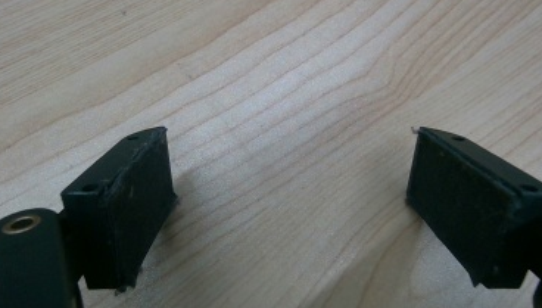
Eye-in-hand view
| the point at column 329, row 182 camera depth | 10.9 cm |
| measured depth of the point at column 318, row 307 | 9.4 cm |
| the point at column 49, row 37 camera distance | 13.3 cm |
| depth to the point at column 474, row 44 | 13.4 cm |
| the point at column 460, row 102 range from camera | 12.3 cm |
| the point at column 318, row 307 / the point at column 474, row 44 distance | 12.3 cm |
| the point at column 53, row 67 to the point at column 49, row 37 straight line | 1.7 cm |
